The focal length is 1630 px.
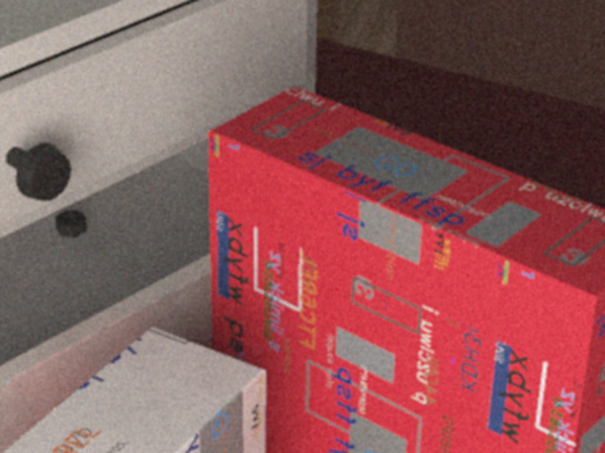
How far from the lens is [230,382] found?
0.640 meters

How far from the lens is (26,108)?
77.0 cm

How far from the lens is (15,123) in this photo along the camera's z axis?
2.521ft

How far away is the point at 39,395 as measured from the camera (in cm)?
73.1

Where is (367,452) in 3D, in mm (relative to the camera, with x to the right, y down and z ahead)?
(29, 100, 721)

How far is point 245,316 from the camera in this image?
738 millimetres

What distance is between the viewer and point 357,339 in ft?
2.279

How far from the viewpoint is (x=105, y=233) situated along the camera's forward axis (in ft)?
3.079

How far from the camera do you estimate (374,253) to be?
0.666 metres

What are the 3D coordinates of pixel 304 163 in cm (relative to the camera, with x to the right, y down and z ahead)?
(0.1, -2.6, 68.0)

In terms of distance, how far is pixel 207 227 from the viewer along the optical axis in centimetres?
94.6
